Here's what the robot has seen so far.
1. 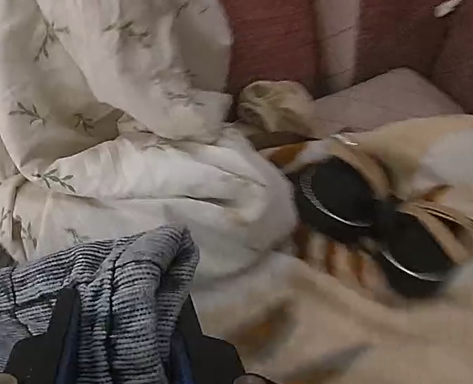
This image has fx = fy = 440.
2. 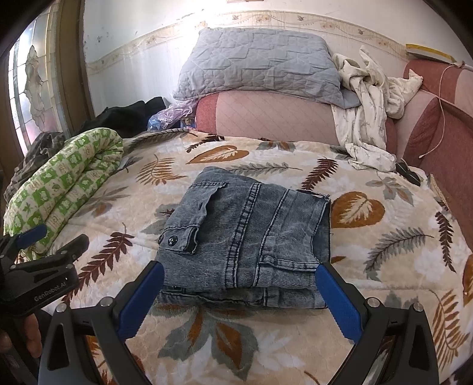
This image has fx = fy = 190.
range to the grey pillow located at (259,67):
0.517 meters
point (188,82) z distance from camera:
0.596 meters
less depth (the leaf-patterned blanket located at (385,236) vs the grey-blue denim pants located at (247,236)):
The grey-blue denim pants
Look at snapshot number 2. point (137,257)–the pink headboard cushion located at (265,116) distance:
0.567 meters
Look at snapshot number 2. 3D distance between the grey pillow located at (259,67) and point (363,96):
0.372 meters
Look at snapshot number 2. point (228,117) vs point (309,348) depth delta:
0.485 meters
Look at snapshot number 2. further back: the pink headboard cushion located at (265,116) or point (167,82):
Point (167,82)
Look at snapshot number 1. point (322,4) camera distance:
0.343 meters
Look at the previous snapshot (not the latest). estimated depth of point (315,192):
0.234 meters
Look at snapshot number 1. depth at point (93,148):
0.228 meters
